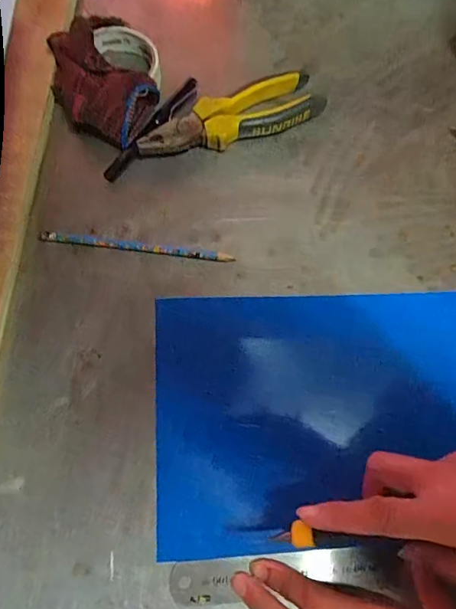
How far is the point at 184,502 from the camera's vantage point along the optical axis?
1.059 ft

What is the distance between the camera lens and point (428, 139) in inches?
17.98

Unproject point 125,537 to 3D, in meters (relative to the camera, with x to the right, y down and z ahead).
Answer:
(-0.075, 0.170, 0.314)

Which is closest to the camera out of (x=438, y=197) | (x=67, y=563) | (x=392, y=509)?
(x=392, y=509)

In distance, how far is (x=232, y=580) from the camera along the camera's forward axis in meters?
0.30

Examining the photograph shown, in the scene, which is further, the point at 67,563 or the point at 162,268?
the point at 162,268

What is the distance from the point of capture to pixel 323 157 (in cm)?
43.4

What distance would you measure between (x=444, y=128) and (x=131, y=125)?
331mm

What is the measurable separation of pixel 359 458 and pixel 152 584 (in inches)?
7.28

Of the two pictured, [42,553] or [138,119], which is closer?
[42,553]

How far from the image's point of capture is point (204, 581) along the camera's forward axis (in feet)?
0.99

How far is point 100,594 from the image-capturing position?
29.9cm

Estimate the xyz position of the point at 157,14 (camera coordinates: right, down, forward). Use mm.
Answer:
(-85, -346, 513)

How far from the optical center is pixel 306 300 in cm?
38.2

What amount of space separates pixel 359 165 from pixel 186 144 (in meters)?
0.17

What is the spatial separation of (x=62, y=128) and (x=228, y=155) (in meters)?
0.17

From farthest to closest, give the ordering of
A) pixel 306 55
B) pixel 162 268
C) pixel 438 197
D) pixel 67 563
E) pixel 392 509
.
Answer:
pixel 306 55 → pixel 438 197 → pixel 162 268 → pixel 67 563 → pixel 392 509

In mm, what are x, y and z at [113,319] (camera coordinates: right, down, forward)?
(-97, 12, 364)

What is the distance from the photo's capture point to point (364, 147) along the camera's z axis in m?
0.44

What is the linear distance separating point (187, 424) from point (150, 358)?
62 millimetres

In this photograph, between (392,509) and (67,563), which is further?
(67,563)

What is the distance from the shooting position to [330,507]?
0.27 meters

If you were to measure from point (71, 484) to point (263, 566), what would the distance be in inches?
5.96
